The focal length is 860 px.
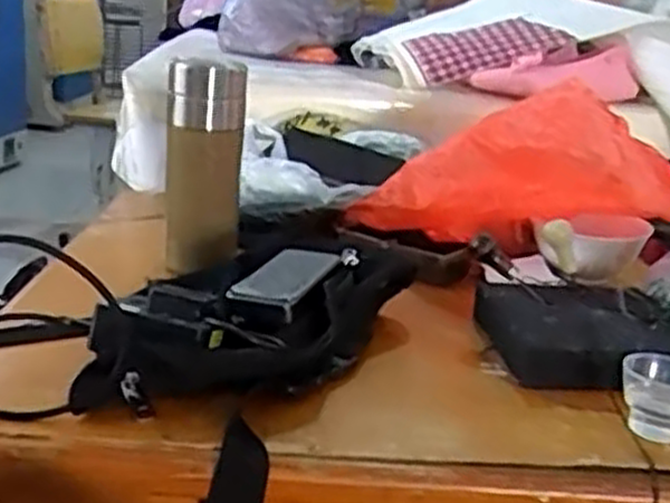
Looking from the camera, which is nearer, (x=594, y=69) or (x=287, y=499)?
(x=287, y=499)

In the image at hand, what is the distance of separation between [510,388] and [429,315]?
5.65 inches

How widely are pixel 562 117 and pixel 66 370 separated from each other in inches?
29.83

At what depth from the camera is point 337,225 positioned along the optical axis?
2.942 feet

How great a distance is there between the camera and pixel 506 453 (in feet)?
1.707

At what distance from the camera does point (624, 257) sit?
0.841m

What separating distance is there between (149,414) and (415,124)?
1.939 ft

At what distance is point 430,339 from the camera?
697 mm

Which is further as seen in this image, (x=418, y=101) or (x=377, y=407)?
(x=418, y=101)

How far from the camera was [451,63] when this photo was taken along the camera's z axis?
44.13 inches

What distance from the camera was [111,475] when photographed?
0.508 metres

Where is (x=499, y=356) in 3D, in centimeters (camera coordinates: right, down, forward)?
(12.9, 8.2, 67.4)

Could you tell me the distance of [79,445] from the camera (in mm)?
512

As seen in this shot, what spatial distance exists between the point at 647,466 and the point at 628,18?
81.2 centimetres

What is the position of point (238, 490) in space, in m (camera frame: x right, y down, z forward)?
(-0.057, 0.141, 0.514)

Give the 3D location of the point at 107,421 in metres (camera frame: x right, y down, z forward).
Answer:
(-0.140, 0.105, 0.533)

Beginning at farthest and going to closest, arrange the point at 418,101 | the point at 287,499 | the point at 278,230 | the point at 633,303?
the point at 418,101 → the point at 278,230 → the point at 633,303 → the point at 287,499

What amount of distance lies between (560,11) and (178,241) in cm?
74.2

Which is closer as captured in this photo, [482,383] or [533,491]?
[533,491]

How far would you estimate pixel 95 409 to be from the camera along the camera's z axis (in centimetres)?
53.8

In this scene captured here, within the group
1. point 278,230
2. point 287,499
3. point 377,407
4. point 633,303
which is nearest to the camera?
point 287,499

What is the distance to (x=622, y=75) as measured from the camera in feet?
3.720

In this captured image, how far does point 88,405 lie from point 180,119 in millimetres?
319
